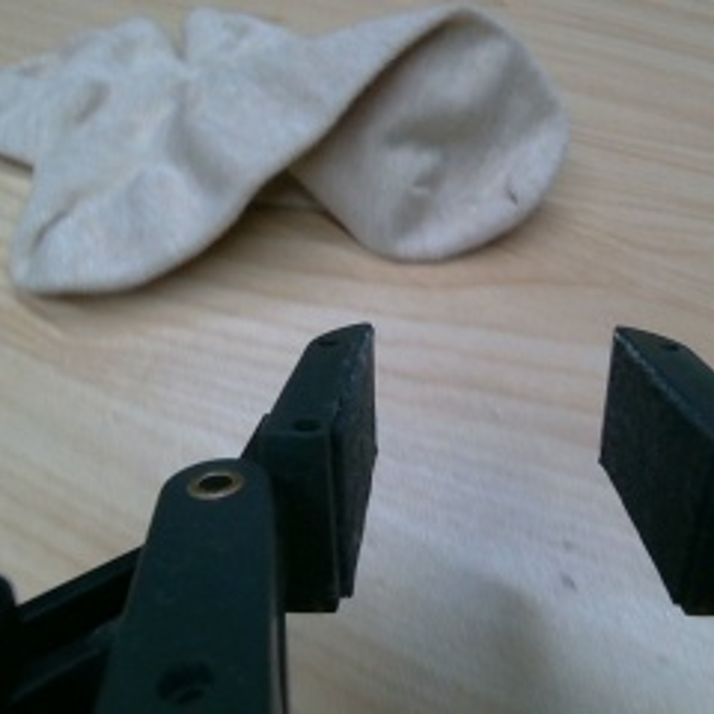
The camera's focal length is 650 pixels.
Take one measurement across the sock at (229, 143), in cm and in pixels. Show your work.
True span ≈ 15.9 cm
Endpoints: (27, 163), (563, 111)
Apparent span = √((563 − 27)² + (163 − 111)²) = 539 px
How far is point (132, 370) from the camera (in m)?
0.15
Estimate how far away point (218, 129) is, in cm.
16.3
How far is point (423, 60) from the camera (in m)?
0.17
